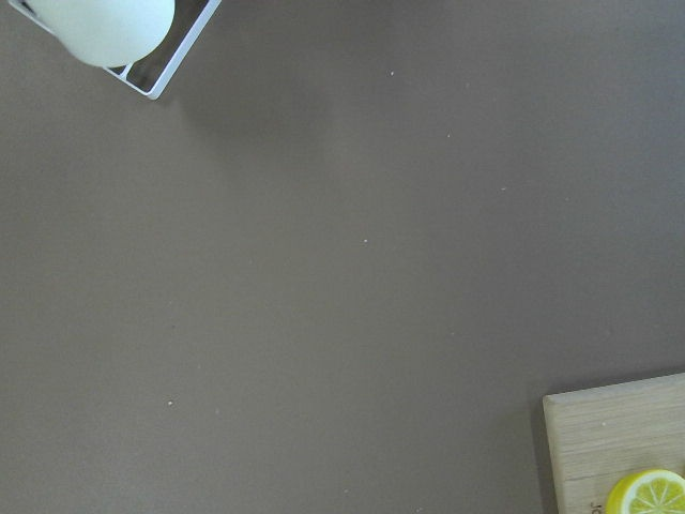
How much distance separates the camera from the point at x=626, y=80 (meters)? approx. 0.395 meters
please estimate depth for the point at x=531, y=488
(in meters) approx. 0.406 meters
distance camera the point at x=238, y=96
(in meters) approx. 0.394 meters
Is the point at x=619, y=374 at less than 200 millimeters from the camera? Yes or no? no
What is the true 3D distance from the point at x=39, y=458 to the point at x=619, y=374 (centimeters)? approx. 47.6 centimeters
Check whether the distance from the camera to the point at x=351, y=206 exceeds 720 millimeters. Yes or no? no
